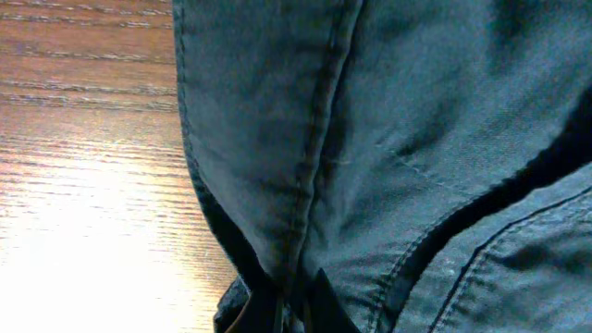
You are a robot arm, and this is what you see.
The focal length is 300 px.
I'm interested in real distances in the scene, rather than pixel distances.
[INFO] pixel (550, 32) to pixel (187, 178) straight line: 0.105 metres
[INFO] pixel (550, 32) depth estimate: 0.077 metres
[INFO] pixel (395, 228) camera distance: 0.103 metres
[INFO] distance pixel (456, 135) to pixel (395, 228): 0.036 metres
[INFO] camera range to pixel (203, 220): 0.093 metres
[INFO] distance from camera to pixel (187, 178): 0.087 metres
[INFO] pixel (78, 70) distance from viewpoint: 0.073 metres
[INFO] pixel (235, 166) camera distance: 0.087 metres
